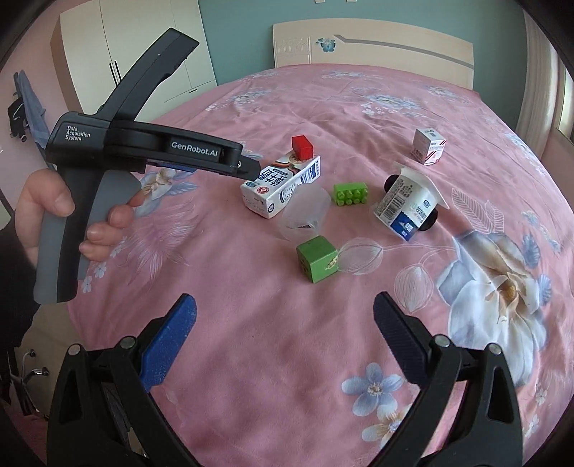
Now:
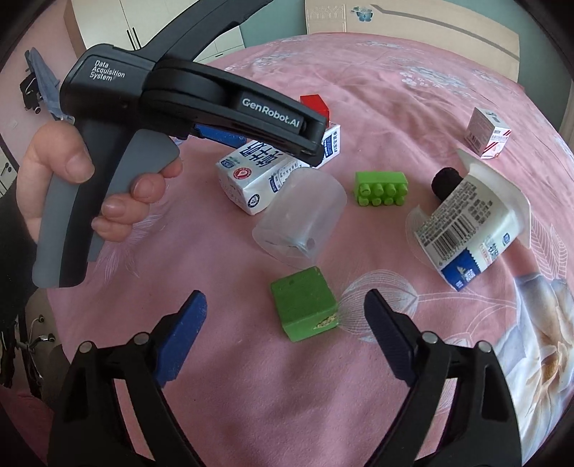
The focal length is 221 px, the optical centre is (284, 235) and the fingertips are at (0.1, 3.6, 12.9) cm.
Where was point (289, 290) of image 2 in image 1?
[308, 248]
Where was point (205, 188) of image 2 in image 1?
[227, 204]
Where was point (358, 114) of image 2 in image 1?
[330, 145]
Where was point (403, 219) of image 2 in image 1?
[367, 210]
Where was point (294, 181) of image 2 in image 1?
[297, 192]
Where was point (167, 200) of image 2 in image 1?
[196, 214]
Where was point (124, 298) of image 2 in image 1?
[177, 283]
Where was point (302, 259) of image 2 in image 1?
[311, 233]
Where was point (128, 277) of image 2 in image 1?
[179, 267]
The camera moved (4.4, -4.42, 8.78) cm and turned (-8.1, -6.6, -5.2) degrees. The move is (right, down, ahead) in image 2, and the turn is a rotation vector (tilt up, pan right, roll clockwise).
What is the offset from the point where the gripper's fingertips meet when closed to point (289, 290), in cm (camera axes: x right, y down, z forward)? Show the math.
Same point in image 1: (308, 248)
Lens distortion: small
Without the rotation = (308, 248) rotated by (8.1, 6.6, 5.2) degrees = (334, 220)
Disparity in y = 220 − 290 = -70 px
Pixels from centre = 220 − 235 = -15 px
Depth = (focal length × move down − pixels from centre × move ahead) / disparity = (221 × (-4.42) − (-15) × 8.78) / (-70) = (-976.82 − (-131.7)) / (-70) = -845.12 / (-70) = 12.1 cm
Right of the camera = (x − centre x) × depth / focal length = (289 − 284) × 12.1 / 221 = 0.3 cm
Down from the camera = (y − centre y) × depth / focal length = (290 − 235) × 12.1 / 221 = 3.0 cm
From the fingertips = (right, down, depth) − fingertips = (0.3, 3.0, 12.1) − (0.1, 3.6, 12.9) = (0.2, -0.6, -0.8) cm
Is that point where the fingertips would close? yes
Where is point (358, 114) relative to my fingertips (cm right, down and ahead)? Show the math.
Same point in image 1: (330, 145)
Lens distortion: too large to triangulate
Depth ≈ 26.5 cm
Right of the camera ≈ 10.5 cm
Down from the camera ≈ -17.1 cm
From the fingertips = (right, down, depth) − fingertips = (10.5, -17.1, 26.5) − (0.1, 3.6, 12.9) = (10.4, -20.7, 13.6) cm
Is that point where the fingertips would close? no
